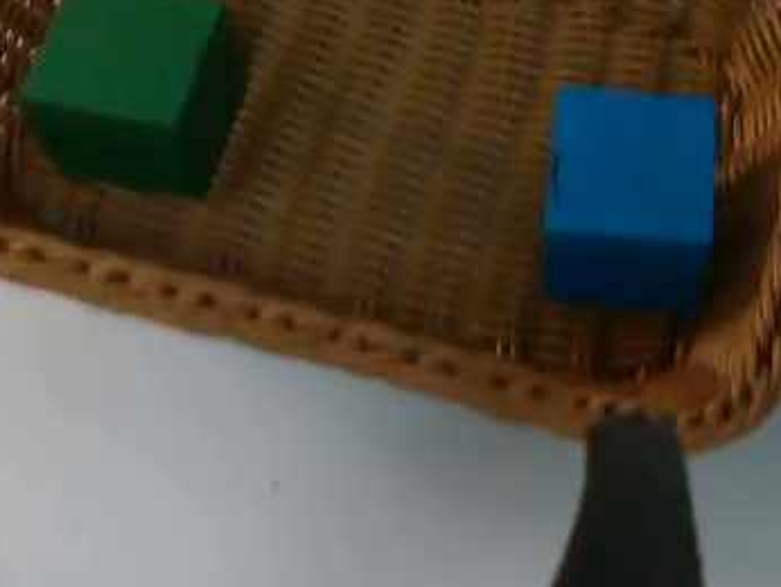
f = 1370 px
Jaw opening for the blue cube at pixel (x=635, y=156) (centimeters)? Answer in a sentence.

The blue cube at pixel (x=635, y=156) is roughly 4.7 cm across.

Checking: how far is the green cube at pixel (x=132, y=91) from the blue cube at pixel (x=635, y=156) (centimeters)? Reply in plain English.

Straight-line distance, the green cube at pixel (x=132, y=91) to the blue cube at pixel (x=635, y=156): 15.3 cm.

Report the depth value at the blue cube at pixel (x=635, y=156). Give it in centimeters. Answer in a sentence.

The distance from the camera to the blue cube at pixel (x=635, y=156) comes out to 40.4 cm.

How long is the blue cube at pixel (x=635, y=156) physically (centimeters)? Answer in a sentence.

The actual length of the blue cube at pixel (x=635, y=156) is close to 6.9 cm.

